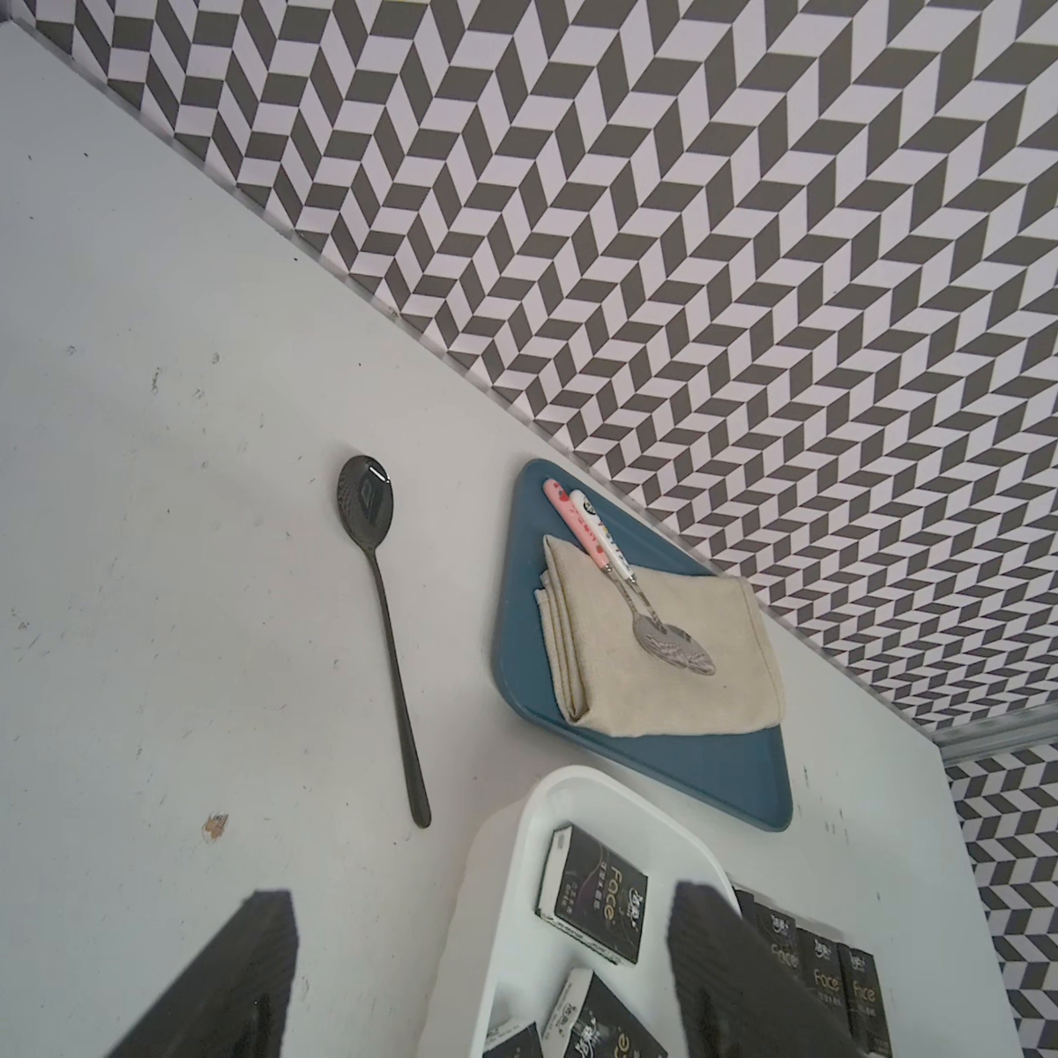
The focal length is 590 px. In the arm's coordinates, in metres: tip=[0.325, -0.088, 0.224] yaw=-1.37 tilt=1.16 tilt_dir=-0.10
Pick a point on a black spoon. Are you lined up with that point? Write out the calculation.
Black spoon: pixel (366, 490)
Where the gripper would land if lowered vertically: (149, 946)
Offset right in the image: about 0.065 m
Offset up in the image: about 0.236 m
Image right, in the arm's axes = (cos(yaw), sin(yaw)) = (cos(-1.37), sin(-1.37)) = (0.199, -0.980)
Image up, in the arm's axes = (-sin(yaw), cos(yaw)) = (0.980, 0.199)
Move = offset right * image right + offset up * image up = 0.065 * (0.199, -0.980) + 0.236 * (0.980, 0.199) = (0.244, -0.017) m
Goal = tip + move = (0.325, -0.088) + (0.244, -0.017) = (0.569, -0.105) m
Length of the move = sqrt(0.244^2 + (-0.017)^2) = 0.245 m
Lined up (within 0.02 m)? 0.245 >= 0.02, so no
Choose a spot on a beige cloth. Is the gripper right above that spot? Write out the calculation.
Beige cloth: pixel (637, 696)
Where the gripper would land if lowered vertically: (149, 946)
Offset right in the image: about 0.291 m
Offset up in the image: about 0.154 m
Image right, in the arm's axes = (cos(yaw), sin(yaw)) = (cos(-1.37), sin(-1.37)) = (0.199, -0.980)
Image up, in the arm's axes = (-sin(yaw), cos(yaw)) = (0.980, 0.199)
Move = offset right * image right + offset up * image up = 0.291 * (0.199, -0.980) + 0.154 * (0.980, 0.199) = (0.209, -0.255) m
Goal = tip + move = (0.325, -0.088) + (0.209, -0.255) = (0.534, -0.343) m
Length of the move = sqrt(0.209^2 + (-0.255)^2) = 0.330 m
Lined up (within 0.02 m)? 0.330 >= 0.02, so no
